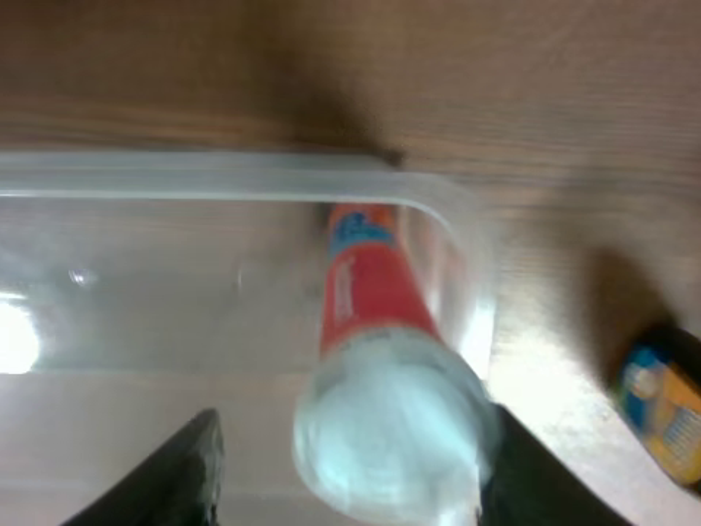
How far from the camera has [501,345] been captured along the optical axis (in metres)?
0.239

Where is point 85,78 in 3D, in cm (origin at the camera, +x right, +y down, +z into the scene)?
(-11.1, -7.8, 19.3)

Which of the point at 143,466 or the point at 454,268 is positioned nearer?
the point at 143,466

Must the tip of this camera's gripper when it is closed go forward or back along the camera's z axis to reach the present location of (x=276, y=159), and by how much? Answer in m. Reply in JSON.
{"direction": "forward", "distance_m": 0.110}

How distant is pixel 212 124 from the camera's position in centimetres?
20.0

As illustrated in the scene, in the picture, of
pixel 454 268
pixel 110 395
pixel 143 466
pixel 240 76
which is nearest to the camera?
pixel 143 466

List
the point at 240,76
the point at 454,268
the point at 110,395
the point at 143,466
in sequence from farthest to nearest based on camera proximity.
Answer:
the point at 110,395, the point at 454,268, the point at 240,76, the point at 143,466

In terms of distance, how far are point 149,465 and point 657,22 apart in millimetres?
227

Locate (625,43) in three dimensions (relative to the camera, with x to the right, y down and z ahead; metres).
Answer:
(0.109, -0.087, 0.190)

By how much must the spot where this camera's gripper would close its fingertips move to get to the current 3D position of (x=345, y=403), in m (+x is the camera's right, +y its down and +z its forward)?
(0.003, -0.012, -0.018)

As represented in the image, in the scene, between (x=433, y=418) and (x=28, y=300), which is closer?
(x=433, y=418)

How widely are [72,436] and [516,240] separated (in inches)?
10.25

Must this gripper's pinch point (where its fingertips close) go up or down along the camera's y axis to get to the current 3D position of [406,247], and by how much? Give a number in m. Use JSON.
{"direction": "up", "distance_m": 0.042}

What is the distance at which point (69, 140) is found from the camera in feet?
0.662

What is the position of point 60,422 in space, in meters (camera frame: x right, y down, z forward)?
(-0.162, 0.090, 0.258)

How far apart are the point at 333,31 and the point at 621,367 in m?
0.207

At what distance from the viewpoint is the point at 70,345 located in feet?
0.785

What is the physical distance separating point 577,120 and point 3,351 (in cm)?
30.0

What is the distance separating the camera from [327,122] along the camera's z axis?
199 millimetres

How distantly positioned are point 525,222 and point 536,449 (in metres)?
0.156

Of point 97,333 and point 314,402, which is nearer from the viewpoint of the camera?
point 314,402

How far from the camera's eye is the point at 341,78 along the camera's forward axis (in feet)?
0.634

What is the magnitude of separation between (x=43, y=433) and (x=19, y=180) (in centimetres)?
14.6

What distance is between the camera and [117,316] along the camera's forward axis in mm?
233

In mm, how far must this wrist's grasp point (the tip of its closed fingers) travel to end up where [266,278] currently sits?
138

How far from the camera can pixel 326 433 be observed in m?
0.078

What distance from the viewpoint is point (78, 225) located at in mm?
216
